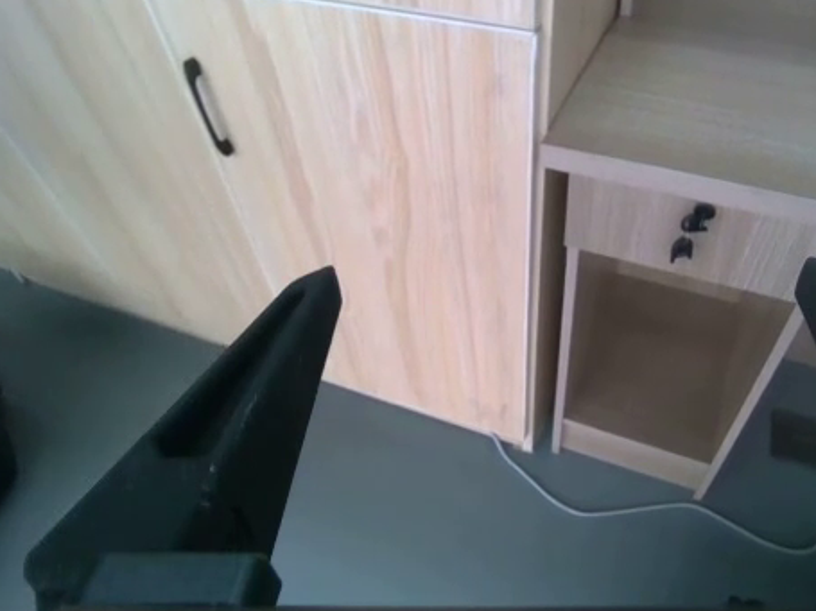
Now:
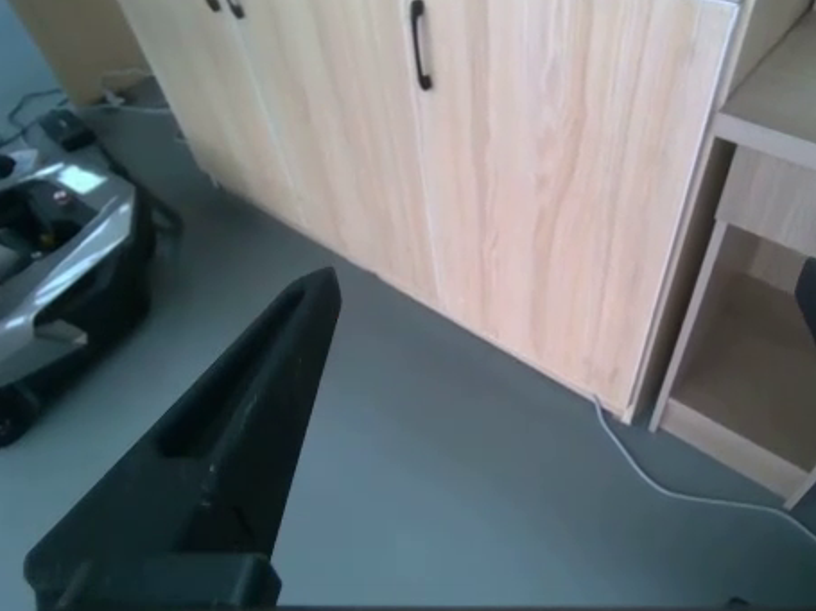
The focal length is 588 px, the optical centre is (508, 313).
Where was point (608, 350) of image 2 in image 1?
[492, 388]
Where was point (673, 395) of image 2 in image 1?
[567, 415]
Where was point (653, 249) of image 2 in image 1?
[511, 286]
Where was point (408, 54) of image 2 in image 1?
[196, 119]
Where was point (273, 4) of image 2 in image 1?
[21, 76]
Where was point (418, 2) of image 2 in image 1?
[192, 62]
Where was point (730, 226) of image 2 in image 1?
[582, 252]
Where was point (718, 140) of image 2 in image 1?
[548, 171]
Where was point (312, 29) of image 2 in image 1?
[79, 101]
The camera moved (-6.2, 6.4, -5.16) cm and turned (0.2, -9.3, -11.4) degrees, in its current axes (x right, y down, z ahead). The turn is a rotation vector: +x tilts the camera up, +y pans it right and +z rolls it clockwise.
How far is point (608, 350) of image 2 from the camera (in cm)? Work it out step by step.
Same point in image 1: (492, 388)
Lens distortion: small
Corrected for the turn = (492, 388) rotated by (-0.2, 9.3, 11.4) degrees = (572, 395)
Parallax in y = 395 - 350 = 45 px
Pixels from centre = 395 - 313 = 82 px
Depth = (focal length * move down - pixels from centre * move ahead) / parallax = (588 * 6.4 - 82 * (-5.16)) / 45 = (3763.2 - (-423.12)) / 45 = 4186.32 / 45 = 93.0 cm
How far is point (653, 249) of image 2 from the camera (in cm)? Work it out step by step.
Same point in image 1: (511, 286)
Lens distortion: small
Corrected for the turn = (511, 286) rotated by (-0.2, 9.3, 11.4) degrees = (612, 298)
Parallax in y = 298 - 249 = 49 px
Pixels from centre = 298 - 313 = -15 px
Depth = (focal length * move down - pixels from centre * move ahead) / parallax = (588 * 6.4 - (-15) * (-5.16)) / 49 = (3763.2 - 77.4) / 49 = 3685.8 / 49 = 75.2 cm
